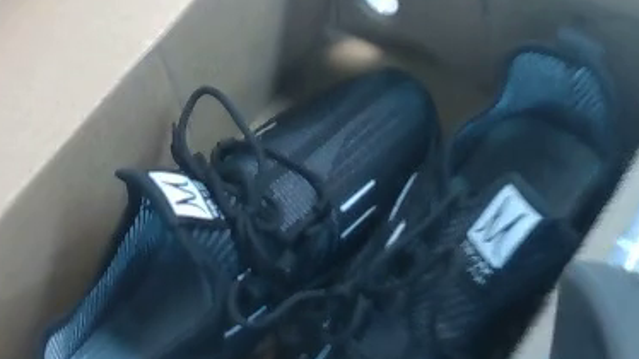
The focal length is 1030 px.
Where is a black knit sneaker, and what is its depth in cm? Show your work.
Position in the image: (241, 228)
Endpoints: (126, 185), (282, 310)
Size in the image = √((282 − 126)² + (310 − 185)²) = 200 px
Real size ≈ 9.3 cm
Depth = focal length × real size ÷ size in the image = 1030 × 9.3 ÷ 200 = 47.9 cm
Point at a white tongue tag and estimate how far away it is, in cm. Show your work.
Position in the image: (508, 219)
Endpoints: (480, 254), (525, 198)
Size in the image = √((525 − 480)² + (254 − 198)²) = 72 px
Real size ≈ 2.9 cm
Depth = focal length × real size ÷ size in the image = 1030 × 2.9 ÷ 72 = 41.5 cm
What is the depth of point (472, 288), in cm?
42.9
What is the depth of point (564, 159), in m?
0.459
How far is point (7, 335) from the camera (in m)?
0.492
